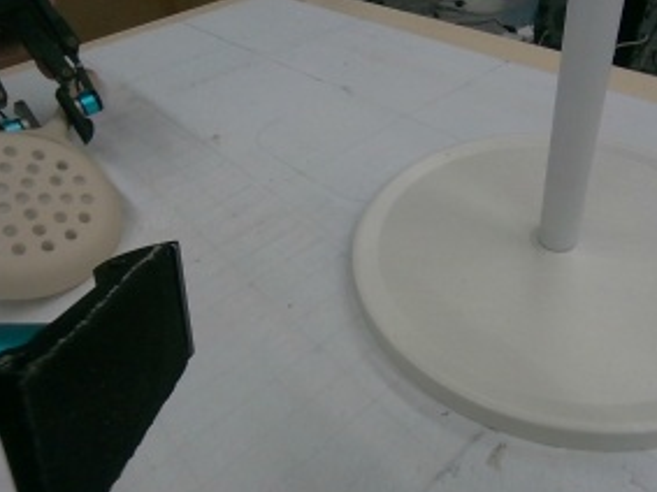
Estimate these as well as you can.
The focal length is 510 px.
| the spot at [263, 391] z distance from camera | 22.0 centimetres |
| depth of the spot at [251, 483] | 19.1 centimetres |
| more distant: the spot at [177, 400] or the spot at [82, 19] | The spot at [82, 19] |
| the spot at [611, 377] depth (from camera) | 18.5 centimetres |
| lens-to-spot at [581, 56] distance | 17.9 centimetres |
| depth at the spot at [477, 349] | 20.5 centimetres |
